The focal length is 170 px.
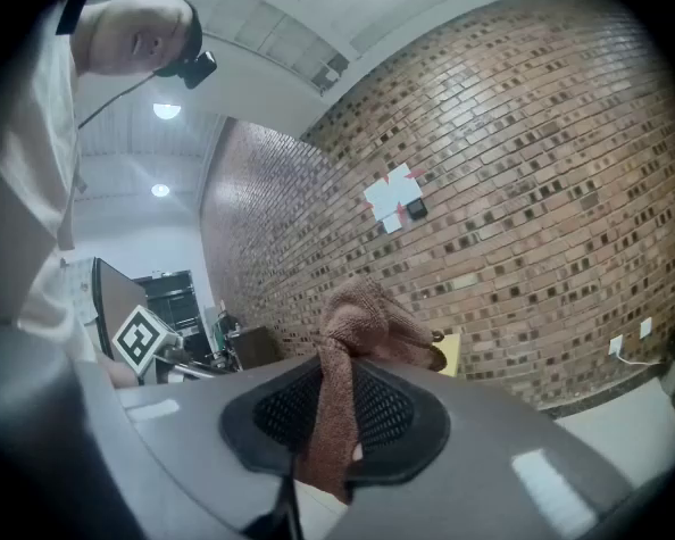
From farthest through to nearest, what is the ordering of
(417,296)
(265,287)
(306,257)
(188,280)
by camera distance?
(188,280) → (265,287) → (306,257) → (417,296)

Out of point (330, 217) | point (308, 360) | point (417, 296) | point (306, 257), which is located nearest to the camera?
point (308, 360)

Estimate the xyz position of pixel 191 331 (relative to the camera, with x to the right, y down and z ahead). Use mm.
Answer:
(-4166, 1754, 3873)

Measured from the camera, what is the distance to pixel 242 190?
7.265ft

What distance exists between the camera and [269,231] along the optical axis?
1.794 m

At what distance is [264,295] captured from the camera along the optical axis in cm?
210.2

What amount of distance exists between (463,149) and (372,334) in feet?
3.271

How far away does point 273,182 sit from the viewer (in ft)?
5.394

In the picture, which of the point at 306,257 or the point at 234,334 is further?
the point at 234,334

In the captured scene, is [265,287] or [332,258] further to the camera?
[265,287]

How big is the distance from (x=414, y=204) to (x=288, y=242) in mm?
1171

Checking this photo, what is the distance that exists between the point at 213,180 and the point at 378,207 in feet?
15.400

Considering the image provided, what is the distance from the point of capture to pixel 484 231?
24.90 inches

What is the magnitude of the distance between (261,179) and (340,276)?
5.121 ft

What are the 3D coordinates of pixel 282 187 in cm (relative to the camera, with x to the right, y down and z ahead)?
(-54.3, -81.6, 154.9)

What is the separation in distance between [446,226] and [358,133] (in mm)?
818

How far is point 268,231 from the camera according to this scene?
5.948 ft

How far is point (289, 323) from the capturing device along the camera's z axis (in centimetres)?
180.4

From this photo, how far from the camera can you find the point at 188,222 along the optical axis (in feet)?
14.854

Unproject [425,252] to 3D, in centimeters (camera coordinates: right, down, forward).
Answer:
(45.8, -8.9, 83.2)

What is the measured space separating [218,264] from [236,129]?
9.551 feet

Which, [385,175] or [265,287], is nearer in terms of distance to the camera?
[385,175]

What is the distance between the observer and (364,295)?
105 mm
